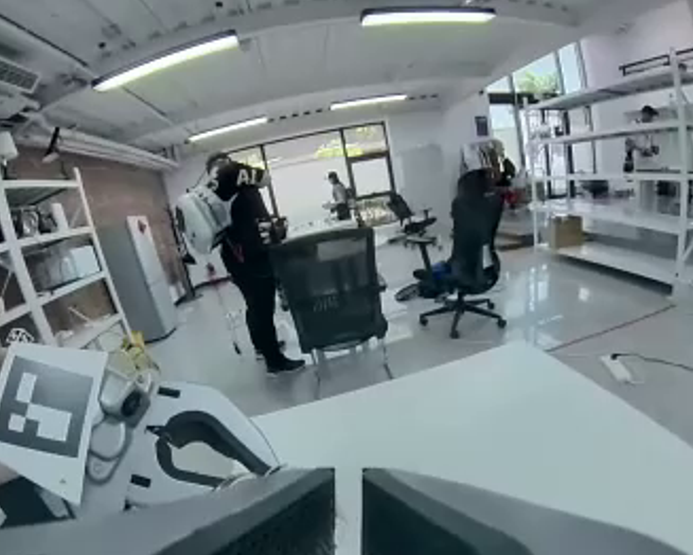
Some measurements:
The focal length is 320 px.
The estimated depth of the spot at (590, 469) from the camera is 1 foot.
The spot at (265, 151) appears at a camera distance of 15 feet.
Seen from the camera, the spot at (251, 142) lies at a depth of 15 feet.
A straight line from the spot at (251, 142) to the spot at (265, 151) would be 1 foot long.
Measured from the camera, the spot at (217, 181) is 7 feet away.
Seen from the camera, of the spot at (420, 359) and the spot at (571, 270) the further one is the spot at (571, 270).
